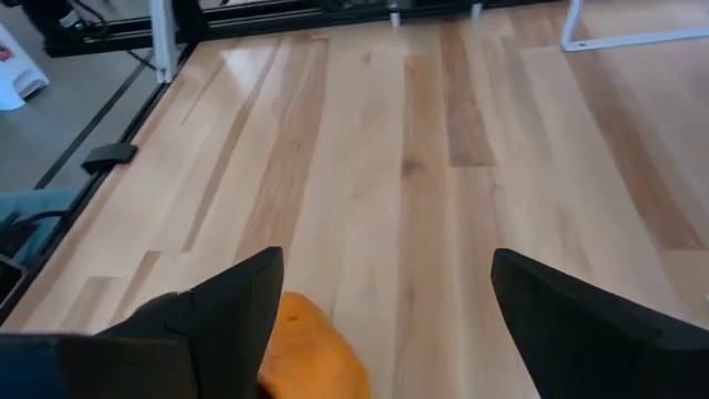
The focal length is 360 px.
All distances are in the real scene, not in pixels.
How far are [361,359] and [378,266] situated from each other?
6.7 centimetres

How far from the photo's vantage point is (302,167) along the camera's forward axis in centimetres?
34.9

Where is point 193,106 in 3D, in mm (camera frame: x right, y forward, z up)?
(-202, 448, 118)

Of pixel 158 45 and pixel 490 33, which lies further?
pixel 158 45

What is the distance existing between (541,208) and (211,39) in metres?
0.531

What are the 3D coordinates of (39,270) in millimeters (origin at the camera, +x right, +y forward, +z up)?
(-284, 321, -63)

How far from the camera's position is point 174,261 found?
30.5 cm

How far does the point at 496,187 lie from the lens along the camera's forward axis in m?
0.297

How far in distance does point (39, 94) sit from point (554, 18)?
3.056m

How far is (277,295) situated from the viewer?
0.100m

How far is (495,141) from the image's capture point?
329mm

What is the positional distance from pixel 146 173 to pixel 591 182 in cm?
42.2

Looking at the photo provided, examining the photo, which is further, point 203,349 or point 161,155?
point 161,155

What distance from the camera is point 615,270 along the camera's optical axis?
239 mm

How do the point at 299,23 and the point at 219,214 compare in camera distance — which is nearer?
the point at 219,214

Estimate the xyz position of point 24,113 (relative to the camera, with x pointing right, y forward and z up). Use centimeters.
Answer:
(-206.7, 223.5, 54.9)

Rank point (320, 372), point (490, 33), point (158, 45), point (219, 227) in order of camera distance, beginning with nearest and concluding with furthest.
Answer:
point (320, 372)
point (219, 227)
point (490, 33)
point (158, 45)

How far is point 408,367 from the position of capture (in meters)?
0.223

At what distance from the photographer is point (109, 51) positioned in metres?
0.600

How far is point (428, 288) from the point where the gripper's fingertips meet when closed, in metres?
0.156

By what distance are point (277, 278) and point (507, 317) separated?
0.209ft

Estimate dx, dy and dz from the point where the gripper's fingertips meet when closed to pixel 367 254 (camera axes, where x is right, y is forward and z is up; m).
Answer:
(-0.001, 0.169, -0.022)

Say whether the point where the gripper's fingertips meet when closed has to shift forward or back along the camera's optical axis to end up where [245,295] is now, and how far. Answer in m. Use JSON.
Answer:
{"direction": "back", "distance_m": 0.031}

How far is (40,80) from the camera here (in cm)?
239.6

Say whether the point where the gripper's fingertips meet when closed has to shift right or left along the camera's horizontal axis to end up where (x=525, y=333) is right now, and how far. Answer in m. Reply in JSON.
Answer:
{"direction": "right", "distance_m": 0.032}

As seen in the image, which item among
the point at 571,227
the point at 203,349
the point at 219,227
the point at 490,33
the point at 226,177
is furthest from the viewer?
the point at 490,33

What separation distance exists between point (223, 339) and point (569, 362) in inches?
2.76
